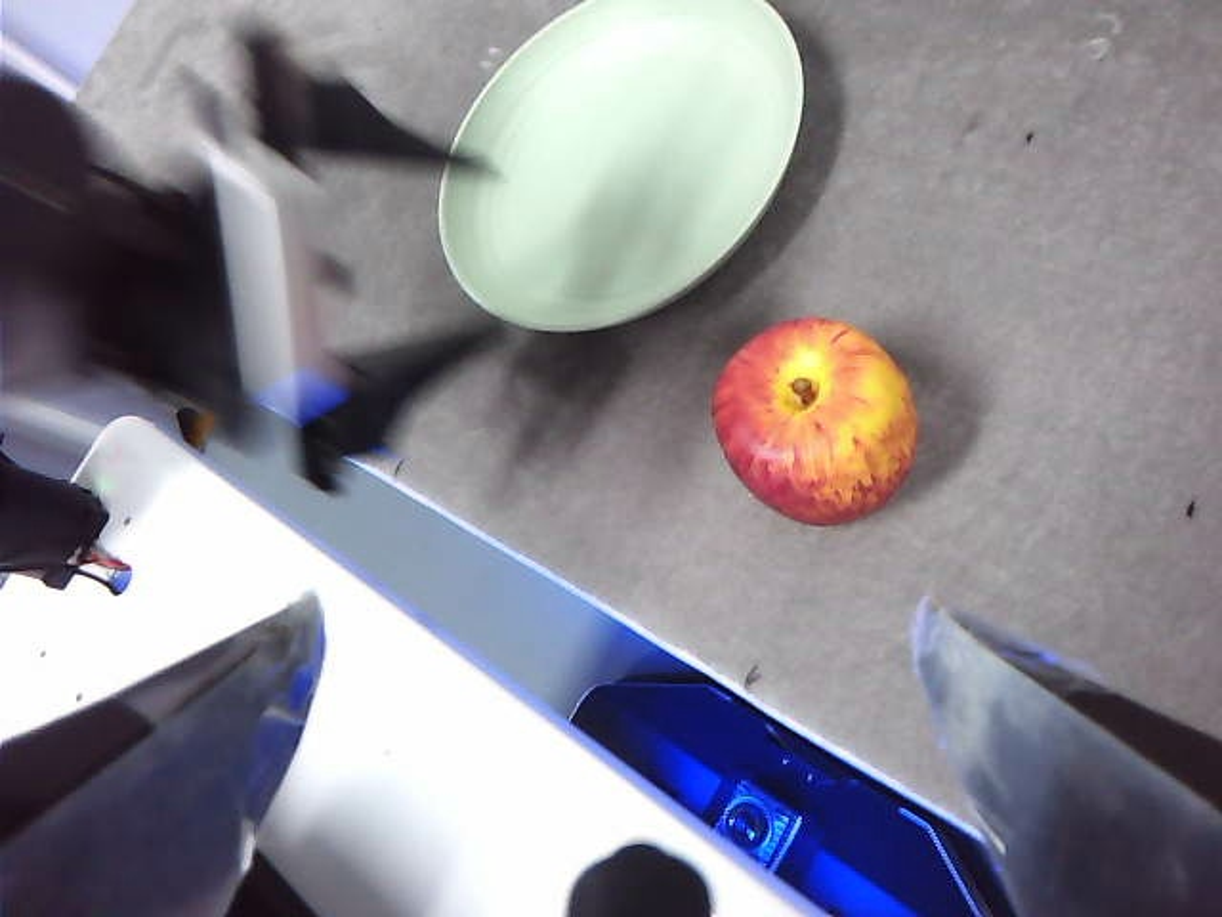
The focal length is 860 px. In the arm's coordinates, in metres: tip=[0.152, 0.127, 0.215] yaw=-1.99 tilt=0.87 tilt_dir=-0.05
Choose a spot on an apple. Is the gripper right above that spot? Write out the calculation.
Apple: at (816, 423)
Going straight down, the gripper lands at: (854, 751)
Gap right in the picture: about 0.009 m, after correcting for the viewing angle (in raw pixels, the point is left of the landing spot)
Gap up in the picture: about 0.097 m
Picture right, in the arm's axes = (cos(yaw), sin(yaw)) = (cos(-1.99), sin(-1.99)) = (-0.407, -0.913)
Picture up, in the arm's axes = (-sin(yaw), cos(yaw)) = (0.913, -0.407)
Move = gap right * picture right + gap up * picture up = 0.009 * (-0.407, -0.913) + 0.097 * (0.913, -0.407) = (0.085, -0.048) m
Goal = tip + move = (0.152, 0.127) + (0.085, -0.048) = (0.237, 0.079) m
Distance to move = sqrt(0.085^2 + (-0.048)^2) = 0.098 m
Lined up (within 0.02 m)? 0.098 >= 0.02, so no
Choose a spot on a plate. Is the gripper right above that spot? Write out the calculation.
Plate: at (621, 161)
Going straight down, the gripper lands at: (854, 751)
Gap right in the picture: about -0.088 m
Gap up in the picture: about 0.295 m
Picture right, in the arm's axes = (cos(yaw), sin(yaw)) = (cos(-1.99), sin(-1.99)) = (-0.407, -0.913)
Picture up, in the arm's axes = (-sin(yaw), cos(yaw)) = (0.913, -0.407)
Move = gap right * picture right + gap up * picture up = -0.088 * (-0.407, -0.913) + 0.295 * (0.913, -0.407) = (0.305, -0.040) m
Goal = tip + move = (0.152, 0.127) + (0.305, -0.040) = (0.457, 0.087) m
Distance to move = sqrt(0.305^2 + (-0.040)^2) = 0.308 m
Lined up (within 0.02 m)? 0.308 >= 0.02, so no
